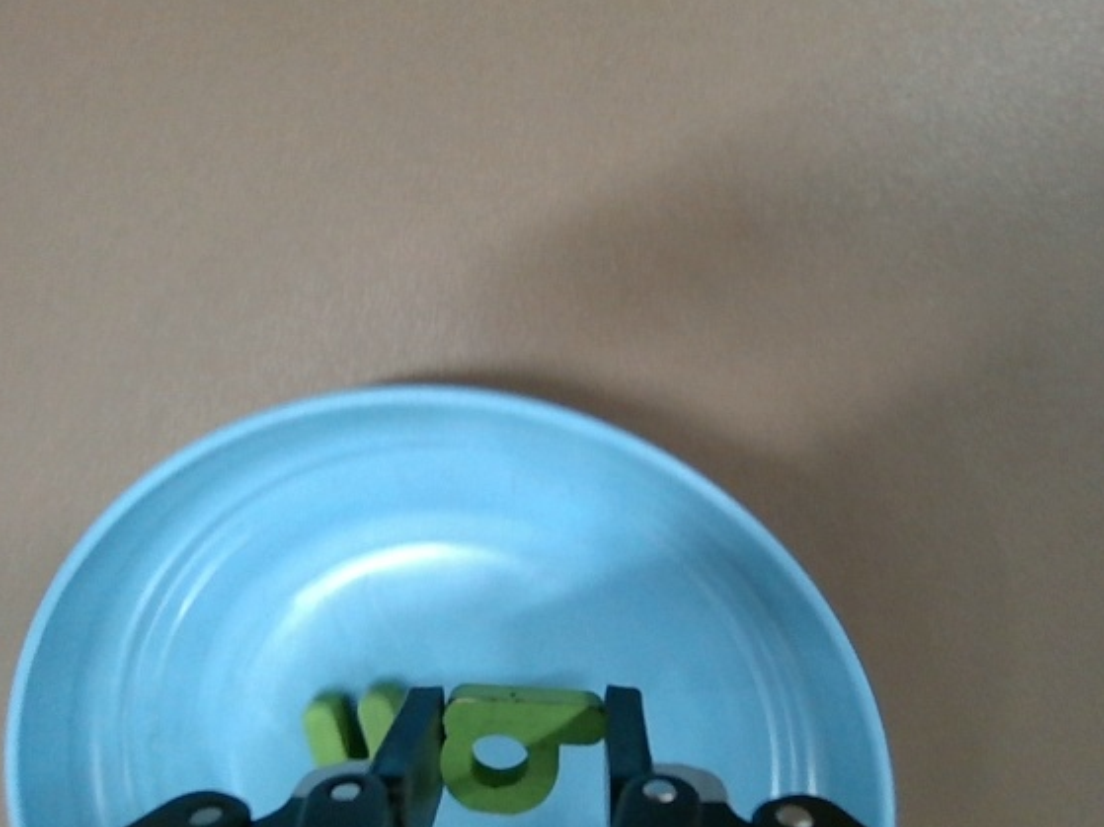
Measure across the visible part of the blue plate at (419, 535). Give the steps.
True size ≈ 17.2 cm
Opposite edges: (28, 640), (827, 605)
Size in the image = √((827 − 28)² + (640 − 605)²) = 800 px
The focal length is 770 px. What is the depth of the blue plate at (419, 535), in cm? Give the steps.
Depth = focal length × true size / size in the image = 770 × 17.2 / 800 = 16.6 cm
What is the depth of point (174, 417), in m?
0.184
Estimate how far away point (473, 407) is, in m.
0.150
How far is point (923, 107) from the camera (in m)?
0.159
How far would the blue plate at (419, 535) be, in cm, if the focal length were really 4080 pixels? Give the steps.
Depth = focal length × true size / size in the image = 4080 × 17.2 / 800 = 87.7 cm
